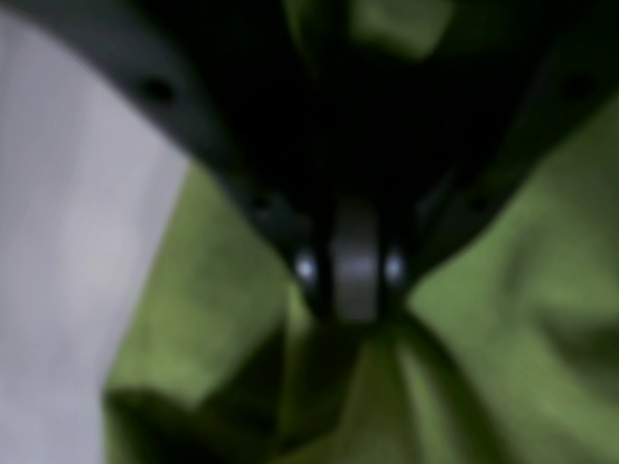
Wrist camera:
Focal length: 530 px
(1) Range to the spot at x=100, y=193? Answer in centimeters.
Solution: 11.4 cm.
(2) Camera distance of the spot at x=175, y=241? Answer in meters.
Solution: 0.117 m.
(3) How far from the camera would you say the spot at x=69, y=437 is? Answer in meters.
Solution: 0.117 m.
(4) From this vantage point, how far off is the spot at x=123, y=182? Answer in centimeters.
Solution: 11.5 cm.
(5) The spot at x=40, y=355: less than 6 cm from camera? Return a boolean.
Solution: False
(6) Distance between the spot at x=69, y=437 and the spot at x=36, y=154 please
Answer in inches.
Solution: 2.2 in.
